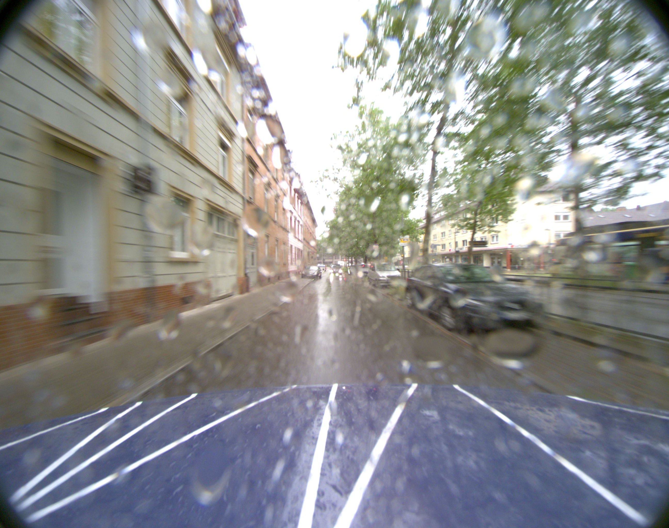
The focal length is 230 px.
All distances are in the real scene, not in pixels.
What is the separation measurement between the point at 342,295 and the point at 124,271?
9.00m

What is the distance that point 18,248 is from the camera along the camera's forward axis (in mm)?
3302

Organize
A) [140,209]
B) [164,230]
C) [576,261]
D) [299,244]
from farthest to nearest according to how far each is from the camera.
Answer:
[299,244] > [576,261] > [164,230] > [140,209]

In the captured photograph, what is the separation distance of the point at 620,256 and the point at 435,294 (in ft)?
46.5

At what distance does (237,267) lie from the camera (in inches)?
438

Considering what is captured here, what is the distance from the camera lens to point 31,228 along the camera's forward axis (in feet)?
11.3

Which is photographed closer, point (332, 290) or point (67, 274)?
point (67, 274)

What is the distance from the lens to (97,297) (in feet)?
14.9

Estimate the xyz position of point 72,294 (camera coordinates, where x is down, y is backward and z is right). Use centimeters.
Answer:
(53, -455, -511)

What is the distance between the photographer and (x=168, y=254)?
629cm

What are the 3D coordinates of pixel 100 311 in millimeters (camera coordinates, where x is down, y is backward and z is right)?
(863, -4530, -4538)

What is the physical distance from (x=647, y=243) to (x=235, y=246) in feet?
64.6

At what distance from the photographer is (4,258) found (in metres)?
3.16

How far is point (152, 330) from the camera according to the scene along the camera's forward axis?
551cm

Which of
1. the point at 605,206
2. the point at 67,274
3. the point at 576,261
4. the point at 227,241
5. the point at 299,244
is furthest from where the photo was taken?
the point at 299,244

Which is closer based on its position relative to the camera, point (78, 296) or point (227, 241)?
point (78, 296)

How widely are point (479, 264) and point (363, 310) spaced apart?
42.9m

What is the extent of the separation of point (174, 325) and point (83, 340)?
184cm

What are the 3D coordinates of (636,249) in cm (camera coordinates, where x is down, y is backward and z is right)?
(-81, -1143, 1464)

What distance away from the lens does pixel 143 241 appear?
5.38 m

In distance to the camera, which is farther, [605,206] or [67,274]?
[605,206]

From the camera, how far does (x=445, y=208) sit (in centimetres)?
2078

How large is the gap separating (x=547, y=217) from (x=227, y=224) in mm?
43182
